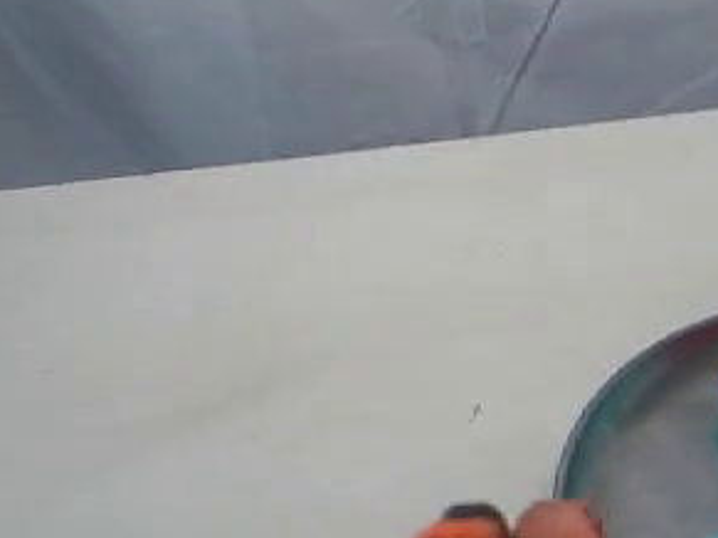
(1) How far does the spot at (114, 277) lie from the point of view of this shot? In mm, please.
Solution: 646
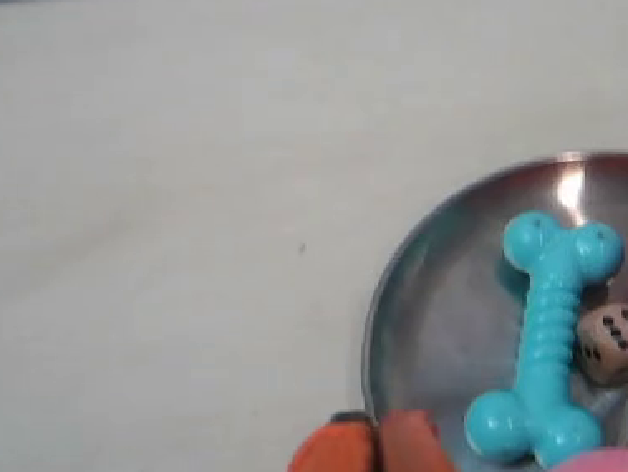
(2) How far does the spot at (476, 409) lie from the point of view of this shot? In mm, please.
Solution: 356
